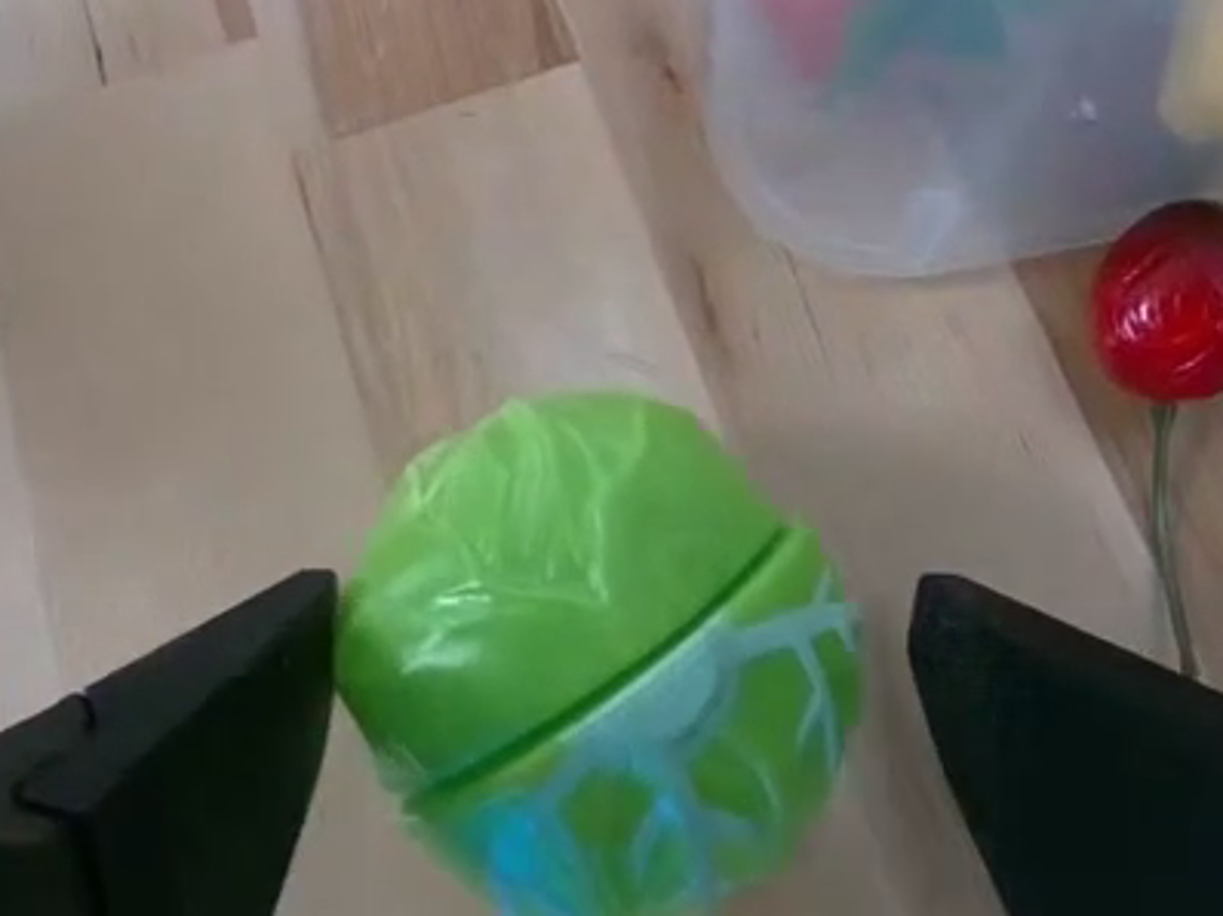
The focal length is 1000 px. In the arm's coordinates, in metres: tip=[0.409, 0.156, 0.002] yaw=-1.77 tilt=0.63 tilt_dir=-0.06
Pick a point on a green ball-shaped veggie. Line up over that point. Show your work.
Green ball-shaped veggie: at (597, 659)
Where the gripper would land: (650, 625)
Offset right in the image: about -0.004 m
Offset up in the image: about -0.005 m
Image right, in the arm's axes = (cos(yaw), sin(yaw)) = (cos(-1.77), sin(-1.77)) = (-0.198, -0.980)
Image up, in the arm's axes = (-sin(yaw), cos(yaw)) = (0.980, -0.198)
Move = offset right * image right + offset up * image up = -0.004 * (-0.198, -0.980) + (-0.005) * (0.980, -0.198) = (-0.004, 0.005) m
New position = tip + move = (0.409, 0.156) + (-0.004, 0.005) = (0.405, 0.161) m
Length of the move = sqrt((-0.004)^2 + 0.005^2) = 0.006 m
Lined up before moving (within 0.02 m)? 0.006 < 0.02, so yes
